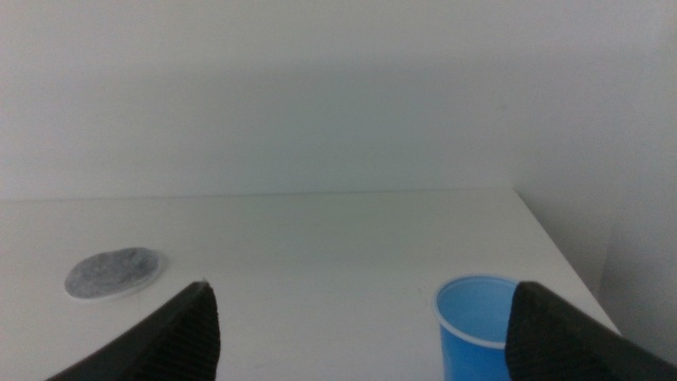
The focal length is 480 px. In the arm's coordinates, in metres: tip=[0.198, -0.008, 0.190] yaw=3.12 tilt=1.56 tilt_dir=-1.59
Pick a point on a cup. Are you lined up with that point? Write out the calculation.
Cup: at (478, 325)
Going straight down, the gripper lands: below the image
Error right in the image ≈ 0.080 m
Error up in the image ≈ 0.170 m
Image right, in the arm's axes = (cos(yaw), sin(yaw)) = (cos(3.12), sin(3.12)) = (-1.000, 0.022)
Image up, in the arm's axes = (-sin(yaw), cos(yaw)) = (-0.022, -1.000)
Move = error right × image right + error up × image up = 0.080 × (-1.000, 0.022) + 0.170 × (-0.022, -1.000) = (-0.084, -0.168) m
Target = tip + move = (0.198, -0.008) + (-0.084, -0.168) = (0.114, -0.176) m
Length of the move = √((-0.084)² + (-0.168)²) = 0.188 m
Lined up (within 0.02 m)? 0.188 ≥ 0.02, so no
